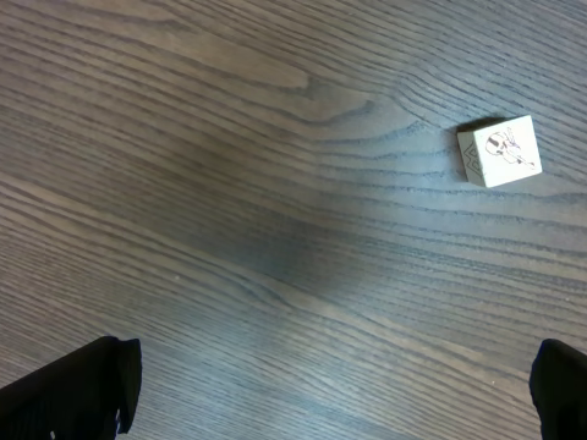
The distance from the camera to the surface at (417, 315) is 248 mm.
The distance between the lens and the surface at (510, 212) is 231 mm.
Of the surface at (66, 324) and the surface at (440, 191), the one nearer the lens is the surface at (440, 191).
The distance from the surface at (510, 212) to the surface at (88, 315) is 276 mm.
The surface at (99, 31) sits 235 mm from the camera.
